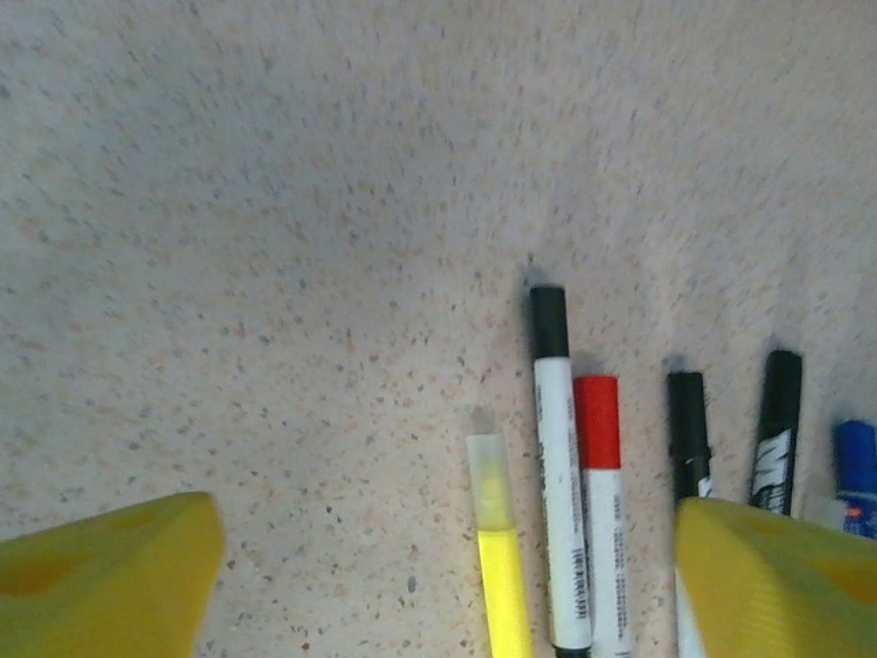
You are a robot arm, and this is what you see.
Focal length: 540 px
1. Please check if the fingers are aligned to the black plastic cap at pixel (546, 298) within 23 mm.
No
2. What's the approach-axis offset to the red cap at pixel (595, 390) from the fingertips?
Approx. 12 cm
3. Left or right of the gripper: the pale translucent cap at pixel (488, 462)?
Right
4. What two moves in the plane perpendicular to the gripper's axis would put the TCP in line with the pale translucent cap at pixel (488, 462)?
2 cm to the right / 7 cm down
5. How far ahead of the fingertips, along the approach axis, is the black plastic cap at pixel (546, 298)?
Approx. 14 cm
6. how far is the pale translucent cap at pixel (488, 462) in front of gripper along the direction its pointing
Approx. 9 cm
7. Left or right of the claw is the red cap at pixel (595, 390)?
Right
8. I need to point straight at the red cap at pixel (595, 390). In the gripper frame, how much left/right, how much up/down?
6 cm to the right / 5 cm down
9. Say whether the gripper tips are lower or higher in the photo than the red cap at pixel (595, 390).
Lower
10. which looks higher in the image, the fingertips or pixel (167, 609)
The fingertips
